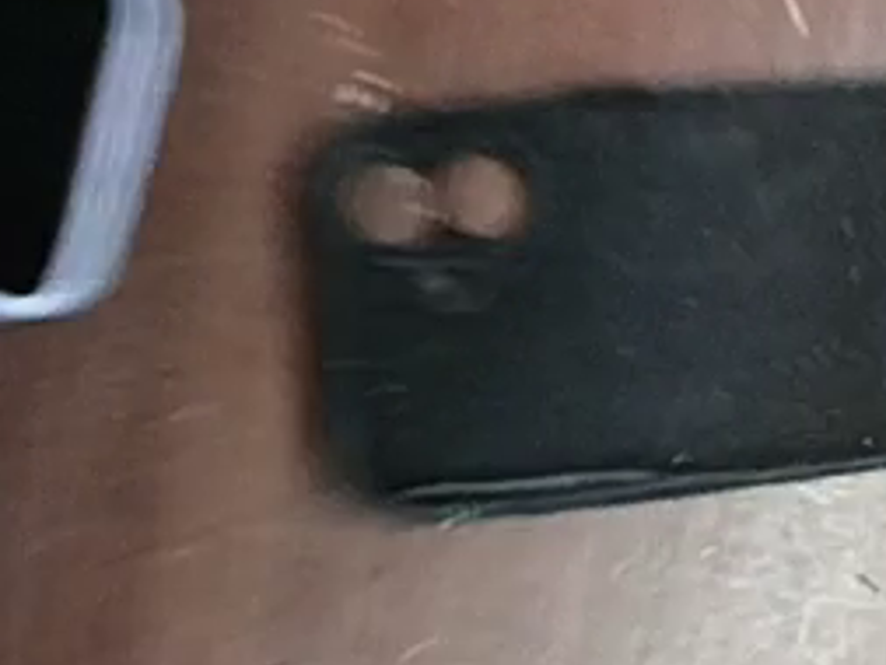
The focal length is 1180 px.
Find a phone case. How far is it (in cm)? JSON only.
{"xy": [698, 288], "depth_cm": 21.8}
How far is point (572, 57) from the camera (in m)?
0.227
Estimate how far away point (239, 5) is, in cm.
23.4
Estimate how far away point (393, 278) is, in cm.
22.3
